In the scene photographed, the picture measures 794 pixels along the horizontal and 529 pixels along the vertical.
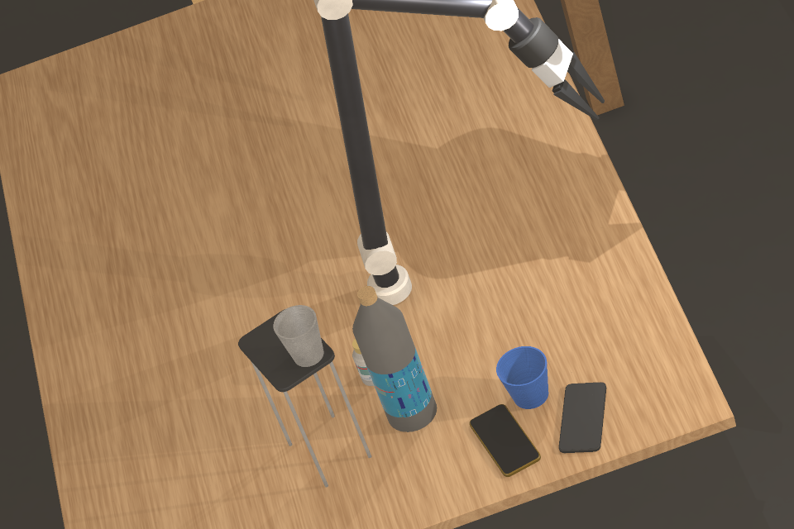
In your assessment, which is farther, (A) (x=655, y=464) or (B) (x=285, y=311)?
(A) (x=655, y=464)

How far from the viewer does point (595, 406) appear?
3.913m

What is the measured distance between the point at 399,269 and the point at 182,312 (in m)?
0.427

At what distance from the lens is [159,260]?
4.435 metres

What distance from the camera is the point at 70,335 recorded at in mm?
4356

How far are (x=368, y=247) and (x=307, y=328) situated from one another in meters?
0.376

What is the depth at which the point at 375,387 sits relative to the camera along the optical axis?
3.941 meters

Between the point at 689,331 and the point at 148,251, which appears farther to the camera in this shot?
the point at 148,251

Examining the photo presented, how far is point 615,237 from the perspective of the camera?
13.707 ft

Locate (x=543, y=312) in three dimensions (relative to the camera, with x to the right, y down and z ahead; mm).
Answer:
(258, 84, 4099)

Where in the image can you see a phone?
(582, 417)

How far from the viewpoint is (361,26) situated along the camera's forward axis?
4.761 metres

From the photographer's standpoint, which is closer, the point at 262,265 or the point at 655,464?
the point at 262,265

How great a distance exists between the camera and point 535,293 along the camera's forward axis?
162.73 inches

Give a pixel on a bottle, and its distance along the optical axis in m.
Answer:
(393,363), 3.861 m

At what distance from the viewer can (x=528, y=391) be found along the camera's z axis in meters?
3.908

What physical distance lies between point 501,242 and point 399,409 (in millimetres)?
451

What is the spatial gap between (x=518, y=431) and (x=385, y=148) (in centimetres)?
79.8

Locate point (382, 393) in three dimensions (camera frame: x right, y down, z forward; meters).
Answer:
(-0.024, 0.218, 3.929)
